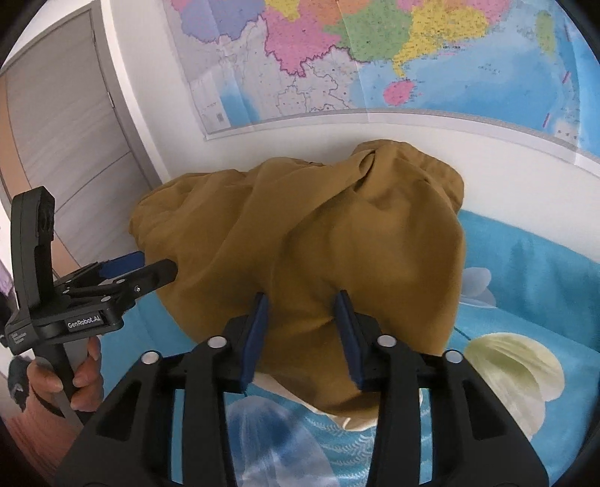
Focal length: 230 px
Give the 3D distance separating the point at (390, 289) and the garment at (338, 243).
0.037 m
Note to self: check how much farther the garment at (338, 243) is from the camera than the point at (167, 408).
0.073 m
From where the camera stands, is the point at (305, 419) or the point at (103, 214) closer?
The point at (305, 419)
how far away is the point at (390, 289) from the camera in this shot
0.109 m
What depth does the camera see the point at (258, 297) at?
0.109 m
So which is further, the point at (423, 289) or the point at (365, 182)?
The point at (365, 182)
